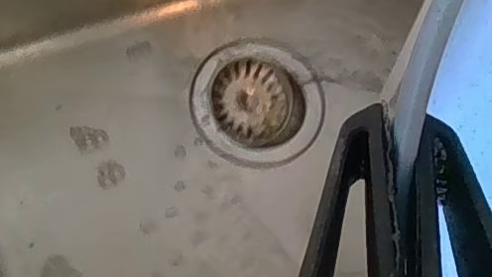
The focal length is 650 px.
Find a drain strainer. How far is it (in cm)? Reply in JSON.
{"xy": [257, 91], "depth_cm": 58.7}
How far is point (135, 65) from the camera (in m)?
0.565
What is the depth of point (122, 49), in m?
0.566
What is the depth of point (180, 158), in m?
0.547
